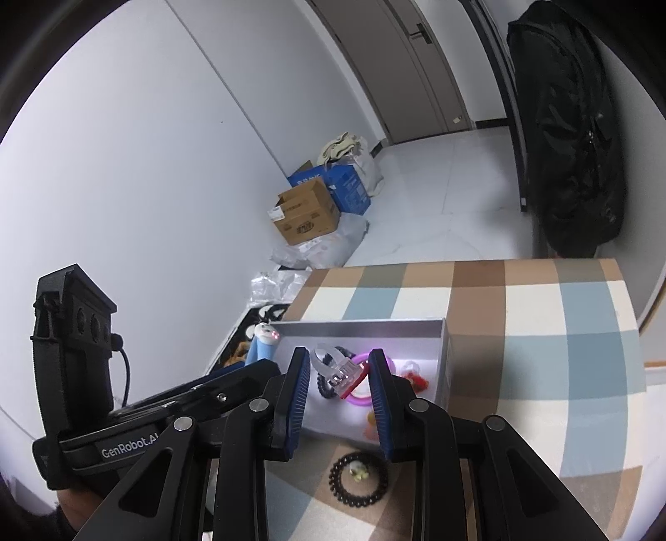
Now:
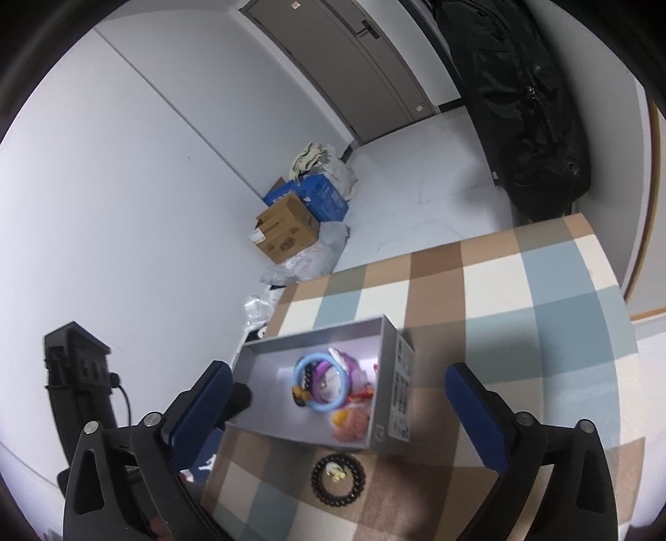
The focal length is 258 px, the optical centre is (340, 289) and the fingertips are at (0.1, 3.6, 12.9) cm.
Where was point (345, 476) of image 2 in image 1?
[368, 477]
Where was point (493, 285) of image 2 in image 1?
[533, 308]
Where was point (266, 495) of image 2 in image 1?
[273, 487]
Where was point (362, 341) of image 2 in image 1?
[414, 341]
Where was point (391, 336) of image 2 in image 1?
[445, 340]
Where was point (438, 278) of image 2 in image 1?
[480, 291]
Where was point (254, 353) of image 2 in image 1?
[281, 334]
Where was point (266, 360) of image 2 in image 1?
[291, 343]
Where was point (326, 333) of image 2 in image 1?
[368, 326]
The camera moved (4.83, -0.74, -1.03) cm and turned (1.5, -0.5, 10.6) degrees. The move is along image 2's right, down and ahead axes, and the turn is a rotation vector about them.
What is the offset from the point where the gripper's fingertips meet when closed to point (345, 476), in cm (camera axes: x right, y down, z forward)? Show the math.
Match in image 1: (368, 477)
Lens distortion: too large to triangulate
Depth ≈ 17.4 cm
Right of the camera ≈ 0.5 cm
Down from the camera ≈ 15.7 cm
Offset = (right, down, depth) - fingertips = (0.5, 15.7, 17.4) - (0.1, 3.6, 12.9) = (0.4, 12.1, 4.5) cm
Between the fingers? no
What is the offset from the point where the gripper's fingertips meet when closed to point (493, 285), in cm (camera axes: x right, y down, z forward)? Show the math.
Match in image 1: (533, 308)
Lens distortion: too large to triangulate
Depth ≈ 20.7 cm
Right of the camera ≈ 14.2 cm
Down from the camera ≈ -0.3 cm
Offset = (right, down, depth) - fingertips = (14.2, -0.3, 20.7) - (0.1, 3.6, 12.9) = (14.1, -3.9, 7.8) cm
Between the fingers? no
